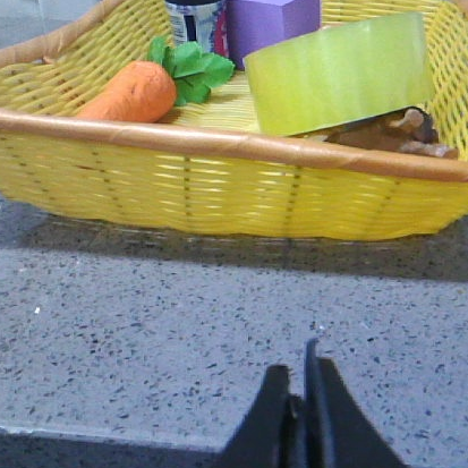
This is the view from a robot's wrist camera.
**A cursor meant for the toy carrot at (183, 74) was placed on the purple block at (261, 19) by mistake. Which direction, as seen in this photo, corrects it: right or left?**
left

**From the camera's view, to catch the purple block at (261, 19) before it topples sideways into the toy carrot at (183, 74), put the support on its right or left side?**
left

